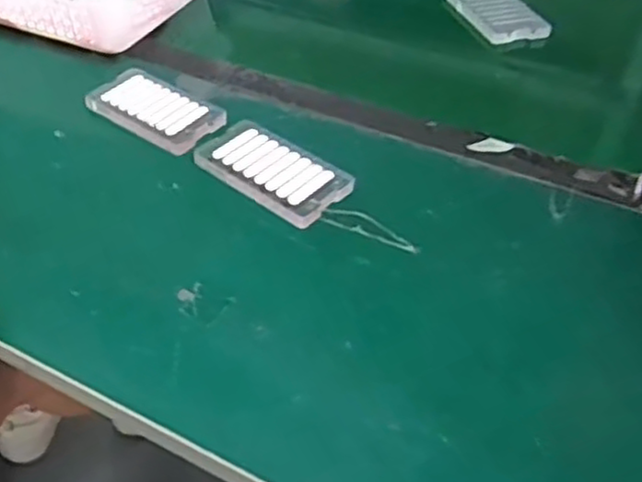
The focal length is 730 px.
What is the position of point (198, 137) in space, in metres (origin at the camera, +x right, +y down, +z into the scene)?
(-0.110, -0.093, 0.645)

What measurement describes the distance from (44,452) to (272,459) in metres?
0.888

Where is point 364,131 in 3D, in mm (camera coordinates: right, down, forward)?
(38, -101, 681)

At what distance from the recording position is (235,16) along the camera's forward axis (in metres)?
1.966

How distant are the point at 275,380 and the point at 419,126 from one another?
0.321 meters

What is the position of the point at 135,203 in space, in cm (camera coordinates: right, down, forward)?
(-15.3, -3.1, 58.9)

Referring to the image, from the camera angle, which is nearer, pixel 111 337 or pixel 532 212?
pixel 111 337

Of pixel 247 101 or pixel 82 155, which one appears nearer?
pixel 82 155

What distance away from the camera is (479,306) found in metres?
0.559

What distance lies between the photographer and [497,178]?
65.9 cm

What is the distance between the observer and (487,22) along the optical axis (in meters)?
0.883

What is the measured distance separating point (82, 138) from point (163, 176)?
0.095 m

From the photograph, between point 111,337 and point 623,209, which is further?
point 623,209

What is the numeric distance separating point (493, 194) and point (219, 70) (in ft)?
1.009

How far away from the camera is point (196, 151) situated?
62.9 centimetres

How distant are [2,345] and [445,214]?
1.170 ft

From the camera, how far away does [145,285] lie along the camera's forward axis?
0.523m

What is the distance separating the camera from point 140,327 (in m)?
0.497

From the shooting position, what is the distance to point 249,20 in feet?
6.448

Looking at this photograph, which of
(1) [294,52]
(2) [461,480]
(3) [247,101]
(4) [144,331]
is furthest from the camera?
(1) [294,52]

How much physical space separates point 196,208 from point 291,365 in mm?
166

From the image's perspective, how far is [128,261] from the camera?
0.540m

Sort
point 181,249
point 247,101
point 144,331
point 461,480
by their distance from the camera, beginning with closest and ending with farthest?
point 461,480 → point 144,331 → point 181,249 → point 247,101
